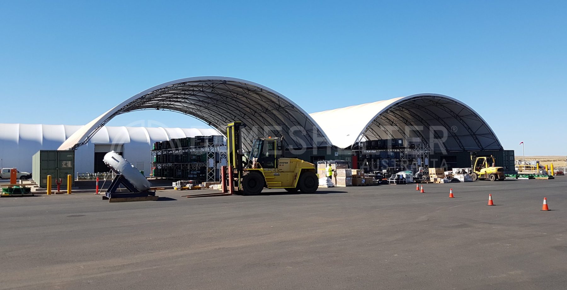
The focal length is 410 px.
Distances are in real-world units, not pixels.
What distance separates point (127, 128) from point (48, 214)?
42693 millimetres

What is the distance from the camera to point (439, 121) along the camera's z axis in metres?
47.0

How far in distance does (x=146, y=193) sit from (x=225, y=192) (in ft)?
14.8

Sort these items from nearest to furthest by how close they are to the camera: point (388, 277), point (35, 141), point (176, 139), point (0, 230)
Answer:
1. point (388, 277)
2. point (0, 230)
3. point (176, 139)
4. point (35, 141)

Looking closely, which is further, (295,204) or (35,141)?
(35,141)

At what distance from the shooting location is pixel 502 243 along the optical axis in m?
8.04

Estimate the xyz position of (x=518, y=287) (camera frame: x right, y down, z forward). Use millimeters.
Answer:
(2988, 1812, 5277)

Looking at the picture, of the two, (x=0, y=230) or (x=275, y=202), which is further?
(x=275, y=202)

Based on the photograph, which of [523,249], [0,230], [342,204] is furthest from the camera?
[342,204]

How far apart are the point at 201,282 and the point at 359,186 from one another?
25.2 meters

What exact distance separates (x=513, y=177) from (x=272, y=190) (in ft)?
96.0

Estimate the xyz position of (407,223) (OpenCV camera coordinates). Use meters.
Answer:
(3.15, 2.00, 10.55)

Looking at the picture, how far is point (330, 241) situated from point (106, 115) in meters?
22.3

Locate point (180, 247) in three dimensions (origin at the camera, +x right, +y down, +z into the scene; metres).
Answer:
(-1.92, 1.90, 7.70)

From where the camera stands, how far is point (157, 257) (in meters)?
6.88

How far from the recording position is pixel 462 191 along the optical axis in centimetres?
2303

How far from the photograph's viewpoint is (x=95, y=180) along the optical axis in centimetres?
4291

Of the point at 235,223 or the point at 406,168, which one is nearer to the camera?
the point at 235,223

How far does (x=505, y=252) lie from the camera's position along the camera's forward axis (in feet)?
24.0

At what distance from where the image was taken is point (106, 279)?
5.60 metres

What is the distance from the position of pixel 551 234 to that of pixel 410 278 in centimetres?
539

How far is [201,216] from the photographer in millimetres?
12359

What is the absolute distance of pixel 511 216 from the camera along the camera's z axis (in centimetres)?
1195
